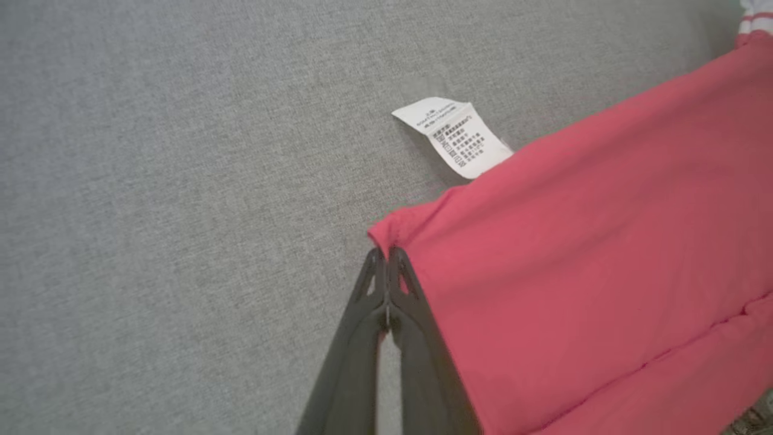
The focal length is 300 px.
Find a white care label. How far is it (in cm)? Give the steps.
Pixel: (444, 118)
Opposite edges: (421, 99), (494, 165)
Apparent size = √((494 − 421)² + (165 − 99)²) = 98 px
Physical size ≈ 5.2 cm
Depth = focal length × physical size ÷ apparent size = 300 × 5.2 ÷ 98 = 15.9 cm
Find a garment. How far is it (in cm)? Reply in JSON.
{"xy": [592, 257], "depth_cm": 16.4}
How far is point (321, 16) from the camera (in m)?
0.158
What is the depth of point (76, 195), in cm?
12.8
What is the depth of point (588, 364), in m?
0.157
